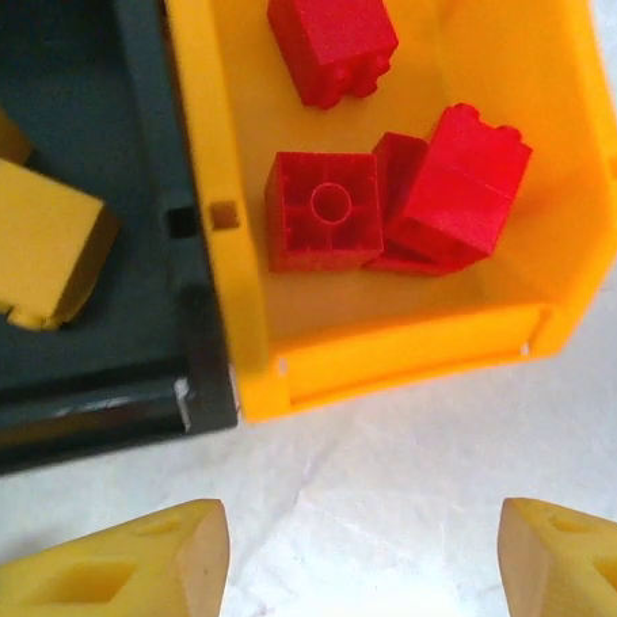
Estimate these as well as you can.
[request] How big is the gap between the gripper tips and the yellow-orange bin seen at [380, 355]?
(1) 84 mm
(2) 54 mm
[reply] 1
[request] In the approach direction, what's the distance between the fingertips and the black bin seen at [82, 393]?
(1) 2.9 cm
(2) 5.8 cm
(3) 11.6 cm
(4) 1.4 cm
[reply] 2
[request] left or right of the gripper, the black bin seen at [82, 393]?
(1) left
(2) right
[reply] 1
